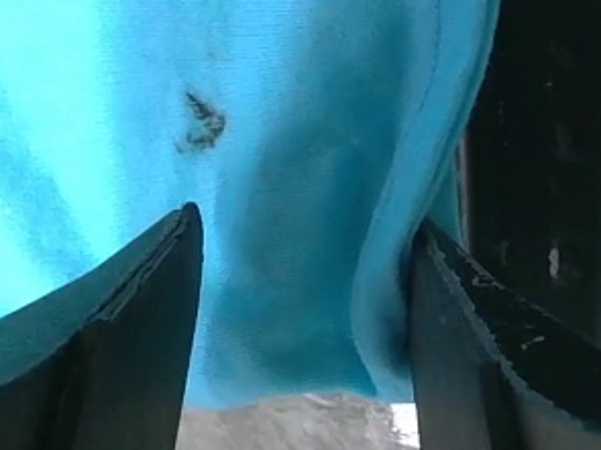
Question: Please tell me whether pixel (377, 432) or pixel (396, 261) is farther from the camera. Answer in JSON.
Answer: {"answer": "pixel (377, 432)"}

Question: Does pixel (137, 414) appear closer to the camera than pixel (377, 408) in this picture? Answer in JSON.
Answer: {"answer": true}

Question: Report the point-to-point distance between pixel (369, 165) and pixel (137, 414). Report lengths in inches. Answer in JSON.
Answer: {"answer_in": 2.6}

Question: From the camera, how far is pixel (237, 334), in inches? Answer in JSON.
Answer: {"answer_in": 6.5}

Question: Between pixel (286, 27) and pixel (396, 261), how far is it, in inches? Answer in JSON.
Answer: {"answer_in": 1.9}

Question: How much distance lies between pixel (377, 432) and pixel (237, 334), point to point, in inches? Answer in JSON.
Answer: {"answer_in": 1.4}

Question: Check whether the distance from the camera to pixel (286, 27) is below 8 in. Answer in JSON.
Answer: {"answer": true}

